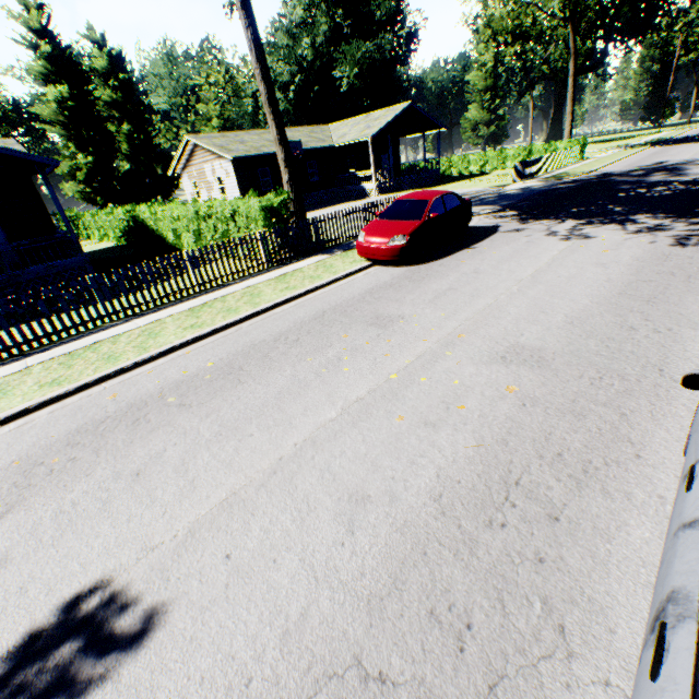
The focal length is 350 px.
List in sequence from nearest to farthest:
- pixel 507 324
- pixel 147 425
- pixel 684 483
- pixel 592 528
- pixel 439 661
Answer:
pixel 684 483
pixel 439 661
pixel 592 528
pixel 147 425
pixel 507 324

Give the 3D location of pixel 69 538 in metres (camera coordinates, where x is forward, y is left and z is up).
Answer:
(3.43, 2.75, -1.86)

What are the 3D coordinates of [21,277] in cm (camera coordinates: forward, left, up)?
(1356, 1274, 278)

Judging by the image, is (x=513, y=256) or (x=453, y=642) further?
(x=513, y=256)

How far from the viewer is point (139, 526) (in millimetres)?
3432

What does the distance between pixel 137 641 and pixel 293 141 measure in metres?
31.1

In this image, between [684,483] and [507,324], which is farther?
[507,324]

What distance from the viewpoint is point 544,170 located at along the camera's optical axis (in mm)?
26656

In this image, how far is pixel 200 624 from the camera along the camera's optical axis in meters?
2.59

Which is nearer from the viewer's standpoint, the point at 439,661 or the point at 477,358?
the point at 439,661

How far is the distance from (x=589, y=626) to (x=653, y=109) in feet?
364

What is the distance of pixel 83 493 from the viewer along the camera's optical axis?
3.95 m

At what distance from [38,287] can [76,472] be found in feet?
45.5

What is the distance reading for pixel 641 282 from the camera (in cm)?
677

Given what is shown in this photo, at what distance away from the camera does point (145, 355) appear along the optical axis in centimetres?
689

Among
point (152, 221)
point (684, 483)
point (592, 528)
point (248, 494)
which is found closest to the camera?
point (684, 483)

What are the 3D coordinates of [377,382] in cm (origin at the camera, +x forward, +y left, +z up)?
(504, -40, -48)

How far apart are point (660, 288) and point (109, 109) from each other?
68.9 meters

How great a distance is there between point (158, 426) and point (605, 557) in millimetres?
5126

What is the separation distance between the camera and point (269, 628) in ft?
8.19

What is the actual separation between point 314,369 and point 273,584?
128 inches

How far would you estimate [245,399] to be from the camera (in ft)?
17.0

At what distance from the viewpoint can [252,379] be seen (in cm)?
565
